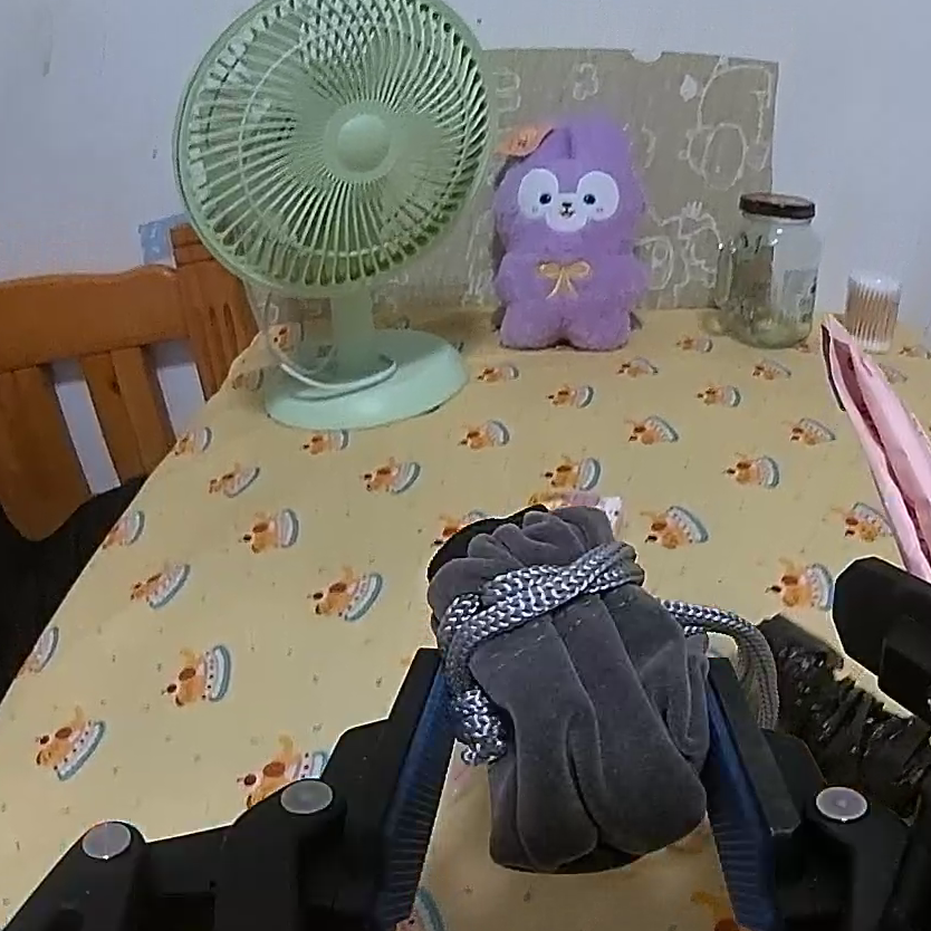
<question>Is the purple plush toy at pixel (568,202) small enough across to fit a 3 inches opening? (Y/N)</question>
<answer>N.</answer>
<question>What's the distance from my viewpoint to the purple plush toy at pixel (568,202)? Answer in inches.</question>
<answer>The depth of the purple plush toy at pixel (568,202) is 22 inches.</answer>
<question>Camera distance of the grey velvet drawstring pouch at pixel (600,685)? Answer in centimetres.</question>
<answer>The distance between the lens and the grey velvet drawstring pouch at pixel (600,685) is 10 centimetres.</answer>
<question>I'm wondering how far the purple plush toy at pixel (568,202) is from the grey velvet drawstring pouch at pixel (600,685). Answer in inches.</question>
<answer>The segment joining the grey velvet drawstring pouch at pixel (600,685) and the purple plush toy at pixel (568,202) has a length of 22 inches.</answer>
